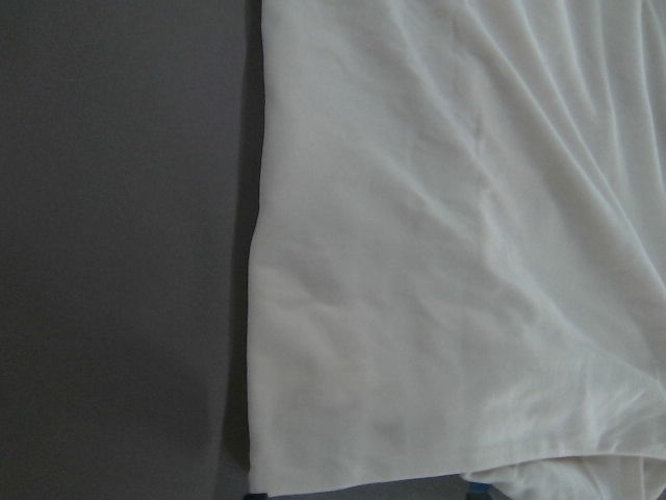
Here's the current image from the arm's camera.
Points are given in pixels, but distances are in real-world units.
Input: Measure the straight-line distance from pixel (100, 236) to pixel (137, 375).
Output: 4.9 cm
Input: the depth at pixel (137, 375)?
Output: 16.7 cm
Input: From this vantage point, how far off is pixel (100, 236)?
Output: 16.6 cm
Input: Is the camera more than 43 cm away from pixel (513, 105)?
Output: No
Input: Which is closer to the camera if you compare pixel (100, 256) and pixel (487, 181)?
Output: Pixel (100, 256)
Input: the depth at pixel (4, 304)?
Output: 15.4 cm
